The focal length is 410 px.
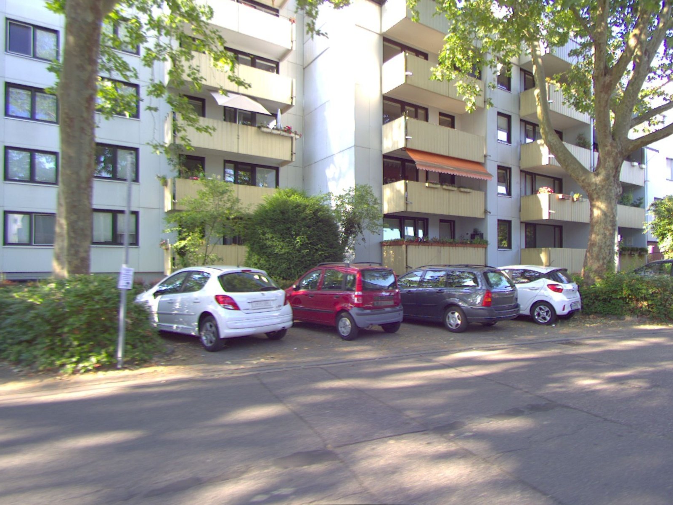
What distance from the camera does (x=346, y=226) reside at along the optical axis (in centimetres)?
1770

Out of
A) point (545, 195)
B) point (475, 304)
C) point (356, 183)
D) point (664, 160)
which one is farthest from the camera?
point (664, 160)

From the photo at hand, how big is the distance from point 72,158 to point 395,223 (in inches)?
592

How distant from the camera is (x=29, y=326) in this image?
6575 millimetres

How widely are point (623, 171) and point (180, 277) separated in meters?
27.9

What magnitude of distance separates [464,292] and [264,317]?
446 centimetres

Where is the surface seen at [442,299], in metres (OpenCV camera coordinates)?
(2.54, 1.06, 9.72)

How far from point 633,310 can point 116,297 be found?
41.6ft

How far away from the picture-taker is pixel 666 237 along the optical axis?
20919mm

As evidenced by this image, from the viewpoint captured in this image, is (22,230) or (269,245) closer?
(269,245)

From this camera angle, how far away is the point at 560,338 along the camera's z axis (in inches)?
328

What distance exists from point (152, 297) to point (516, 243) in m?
19.3

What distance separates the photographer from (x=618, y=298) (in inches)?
449

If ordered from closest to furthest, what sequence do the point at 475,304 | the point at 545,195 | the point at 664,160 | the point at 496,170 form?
the point at 475,304, the point at 545,195, the point at 496,170, the point at 664,160

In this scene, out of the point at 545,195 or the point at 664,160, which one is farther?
the point at 664,160

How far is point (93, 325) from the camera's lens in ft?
21.7

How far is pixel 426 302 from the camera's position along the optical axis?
1002 cm

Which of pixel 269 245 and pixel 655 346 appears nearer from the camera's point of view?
pixel 655 346

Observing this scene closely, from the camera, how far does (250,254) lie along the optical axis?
14418 mm

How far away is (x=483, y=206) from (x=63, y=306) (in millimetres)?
18784

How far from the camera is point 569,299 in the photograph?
1058 centimetres

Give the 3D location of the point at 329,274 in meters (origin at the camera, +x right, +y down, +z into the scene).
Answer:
(-0.13, 0.48, 9.46)

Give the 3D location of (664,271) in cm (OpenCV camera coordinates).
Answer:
(982, 54, 1177)
